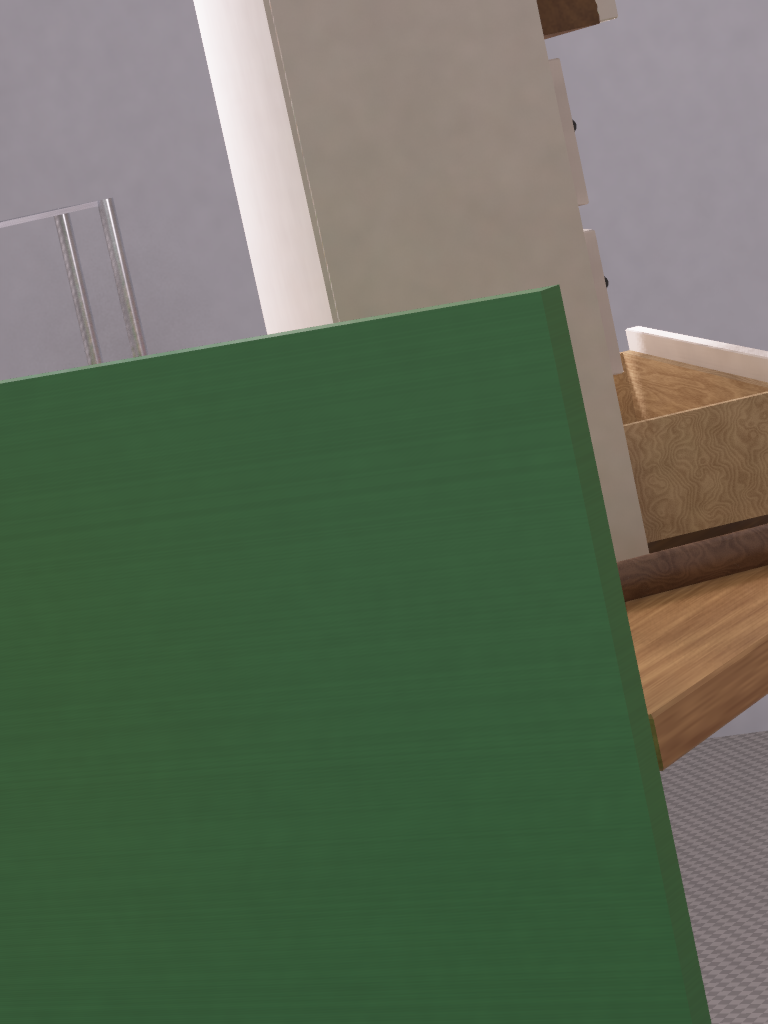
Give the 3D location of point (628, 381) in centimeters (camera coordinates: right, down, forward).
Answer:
(20.0, -10.7, 228.2)

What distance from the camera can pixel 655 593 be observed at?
5.622 ft

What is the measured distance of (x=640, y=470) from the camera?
182.2cm

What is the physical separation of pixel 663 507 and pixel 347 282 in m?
0.26

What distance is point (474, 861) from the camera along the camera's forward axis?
142.9 centimetres

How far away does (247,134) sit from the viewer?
6.687 ft

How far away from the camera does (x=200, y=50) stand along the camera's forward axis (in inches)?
197.27

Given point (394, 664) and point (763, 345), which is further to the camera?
point (763, 345)

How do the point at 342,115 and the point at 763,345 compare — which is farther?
the point at 763,345

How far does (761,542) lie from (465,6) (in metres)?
0.38

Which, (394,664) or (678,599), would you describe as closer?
(394,664)

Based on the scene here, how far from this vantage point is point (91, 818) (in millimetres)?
1552

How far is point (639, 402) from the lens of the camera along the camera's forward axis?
2.26m

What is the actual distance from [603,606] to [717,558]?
36.9 centimetres

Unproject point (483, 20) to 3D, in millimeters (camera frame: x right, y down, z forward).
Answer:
(62, -308, 1753)

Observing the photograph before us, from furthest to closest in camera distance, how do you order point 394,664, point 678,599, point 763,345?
1. point 763,345
2. point 678,599
3. point 394,664

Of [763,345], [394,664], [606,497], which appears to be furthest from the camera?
[763,345]

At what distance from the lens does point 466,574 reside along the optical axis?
1.39m

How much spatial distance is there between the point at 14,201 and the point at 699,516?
11.520 ft

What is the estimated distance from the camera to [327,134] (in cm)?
174.8

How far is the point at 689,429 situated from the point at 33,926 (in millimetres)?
545

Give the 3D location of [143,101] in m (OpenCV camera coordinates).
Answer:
(-0.436, -0.744, 5.062)

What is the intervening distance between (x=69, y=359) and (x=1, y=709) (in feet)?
12.08
